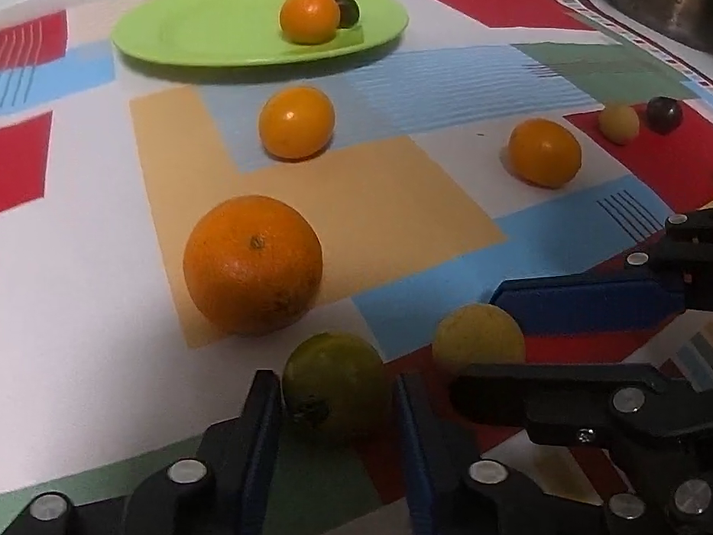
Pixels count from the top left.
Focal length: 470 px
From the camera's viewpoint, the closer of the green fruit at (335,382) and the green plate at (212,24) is the green fruit.
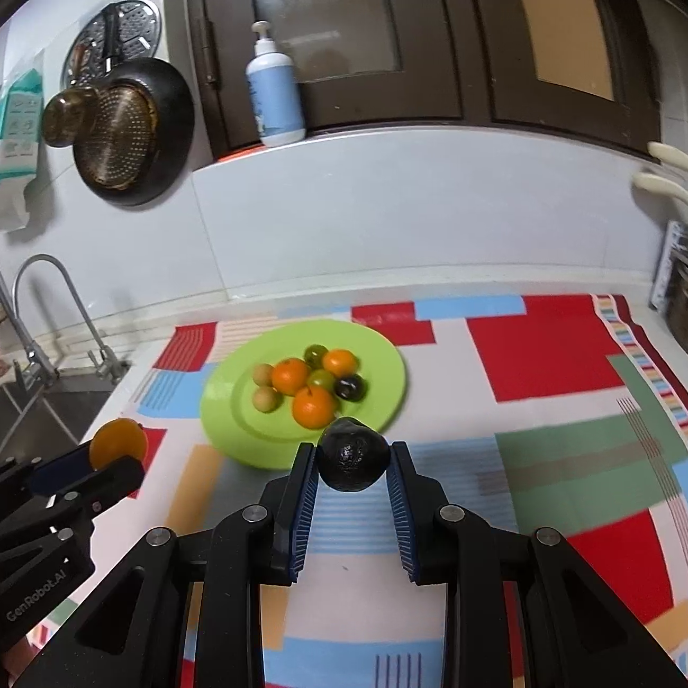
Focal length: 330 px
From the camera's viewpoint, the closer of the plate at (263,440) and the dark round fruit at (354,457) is the dark round fruit.
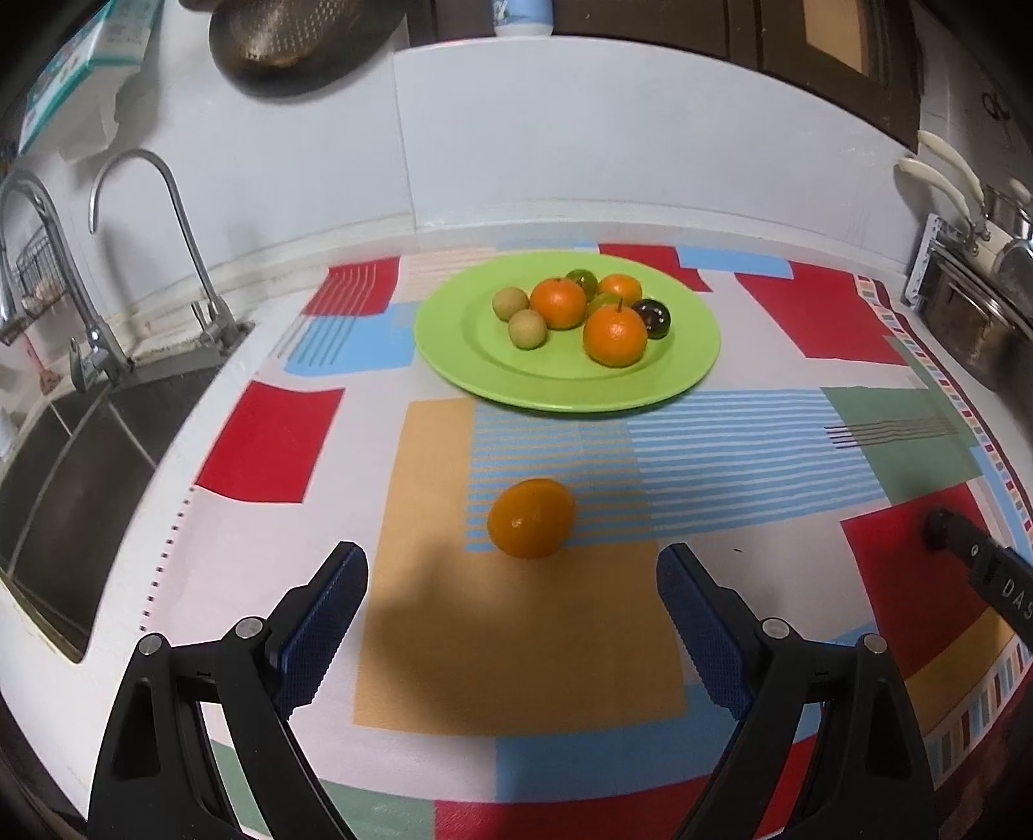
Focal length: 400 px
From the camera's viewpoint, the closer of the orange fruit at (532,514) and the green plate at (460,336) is the orange fruit.
